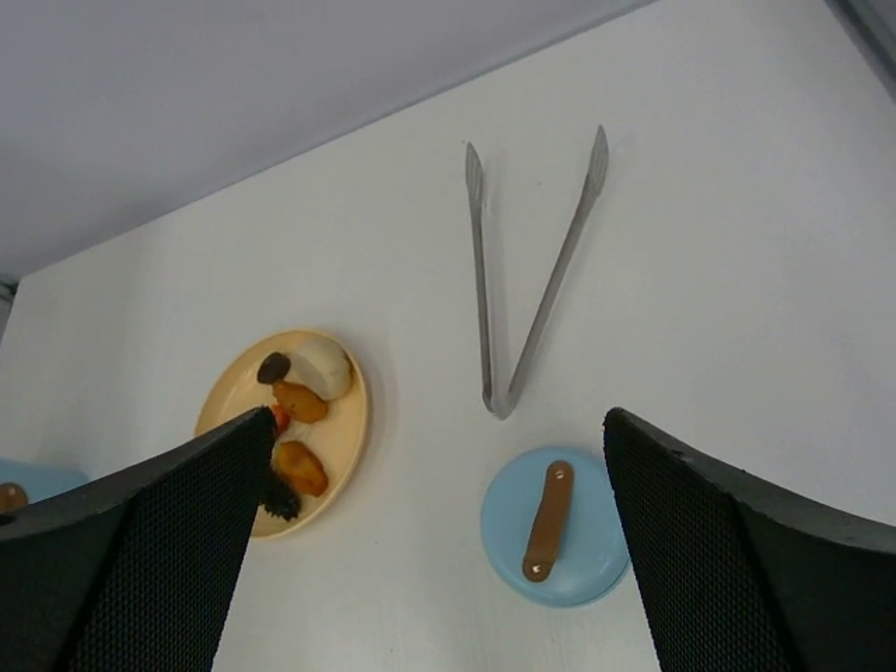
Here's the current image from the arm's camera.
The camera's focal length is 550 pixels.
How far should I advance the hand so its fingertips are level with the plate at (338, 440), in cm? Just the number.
16.8
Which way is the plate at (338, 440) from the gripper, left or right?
left
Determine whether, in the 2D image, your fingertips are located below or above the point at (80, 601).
above
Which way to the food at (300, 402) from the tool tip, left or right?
left
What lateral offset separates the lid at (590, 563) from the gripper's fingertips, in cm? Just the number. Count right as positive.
+9.7
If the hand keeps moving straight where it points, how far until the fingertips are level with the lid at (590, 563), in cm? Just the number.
3.7
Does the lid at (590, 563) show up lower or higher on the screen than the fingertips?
lower
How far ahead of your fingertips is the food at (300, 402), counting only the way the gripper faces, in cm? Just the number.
19.8
